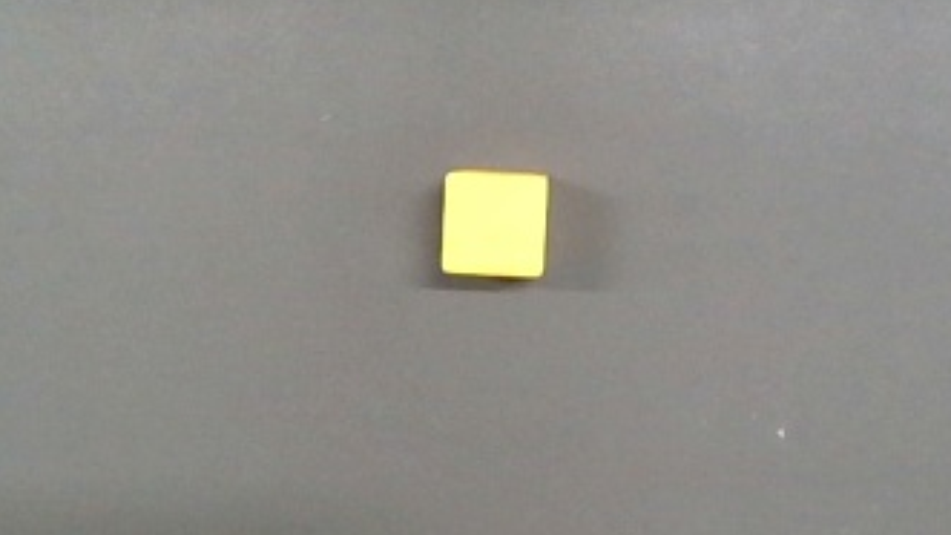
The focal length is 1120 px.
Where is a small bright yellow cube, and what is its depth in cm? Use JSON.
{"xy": [495, 211], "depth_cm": 55.3}
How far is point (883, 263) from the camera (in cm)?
59.5
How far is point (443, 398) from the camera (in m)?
0.615
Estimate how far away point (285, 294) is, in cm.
61.0
